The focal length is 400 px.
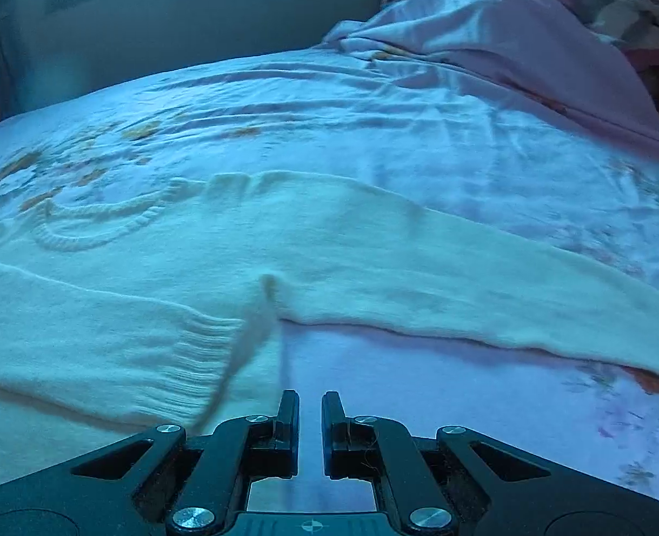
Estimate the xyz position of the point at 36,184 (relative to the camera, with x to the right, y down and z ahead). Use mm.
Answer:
(-398, -125, 439)

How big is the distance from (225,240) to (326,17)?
1.669 m

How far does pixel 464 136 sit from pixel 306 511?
16.64 inches

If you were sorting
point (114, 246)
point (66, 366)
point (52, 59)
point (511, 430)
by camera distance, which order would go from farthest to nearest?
point (52, 59) → point (114, 246) → point (66, 366) → point (511, 430)

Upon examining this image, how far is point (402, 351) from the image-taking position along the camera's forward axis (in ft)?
0.687

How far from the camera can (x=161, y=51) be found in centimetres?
152.4

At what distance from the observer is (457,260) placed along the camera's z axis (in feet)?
0.874

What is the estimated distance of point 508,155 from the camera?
402 mm

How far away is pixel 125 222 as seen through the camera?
331 mm

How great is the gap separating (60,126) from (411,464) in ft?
3.181

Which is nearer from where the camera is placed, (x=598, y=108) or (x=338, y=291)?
(x=338, y=291)

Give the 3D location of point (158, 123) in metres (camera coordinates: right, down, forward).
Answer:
(-0.265, -0.233, 0.567)

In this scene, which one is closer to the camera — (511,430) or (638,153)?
(511,430)

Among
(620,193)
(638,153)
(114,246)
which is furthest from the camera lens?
(638,153)

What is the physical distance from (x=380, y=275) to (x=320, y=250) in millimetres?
47

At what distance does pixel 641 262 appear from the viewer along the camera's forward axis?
269 millimetres

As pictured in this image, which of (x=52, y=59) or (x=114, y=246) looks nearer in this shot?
(x=114, y=246)

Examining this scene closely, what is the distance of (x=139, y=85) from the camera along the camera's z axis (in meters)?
0.920

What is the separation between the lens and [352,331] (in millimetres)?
222

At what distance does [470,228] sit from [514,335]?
0.353 feet

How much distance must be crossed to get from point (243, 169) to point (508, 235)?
25.2cm

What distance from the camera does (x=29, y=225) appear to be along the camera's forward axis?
1.105ft

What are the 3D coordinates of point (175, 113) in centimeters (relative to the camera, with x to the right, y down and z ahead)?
(-25.0, -25.9, 59.8)
